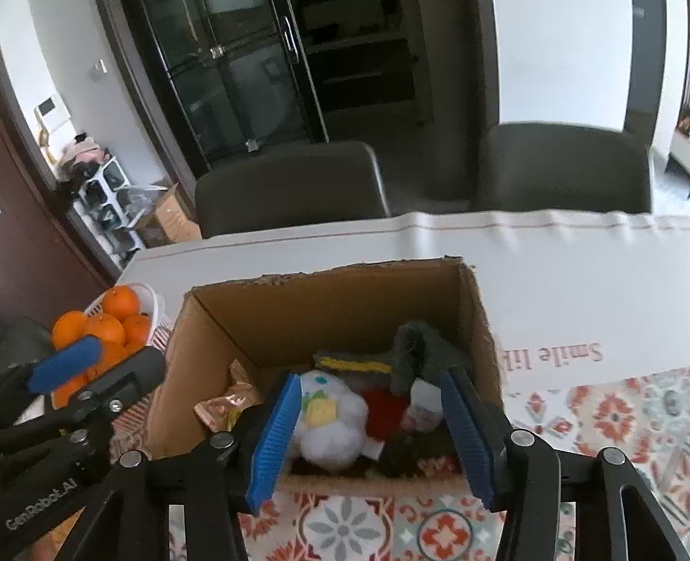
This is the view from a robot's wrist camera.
> What's the depth of point (x=485, y=105) in this frame in centimetres? Answer in JSON.
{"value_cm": 103.2}
> What depth would a depth sensor at the camera report for point (x=559, y=318) in centimetres? Answer in JSON.
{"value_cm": 32.1}
> distance camera point (x=130, y=80)
Use centimetres. Answer in JSON.
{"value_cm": 106.5}
> What distance separates point (x=162, y=437) from the camera in centimetres? Answer in JSON.
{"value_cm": 19.4}
> Give the depth of point (x=428, y=147) relative to the camera. Use centimetres. Answer in JSON.
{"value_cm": 146.3}
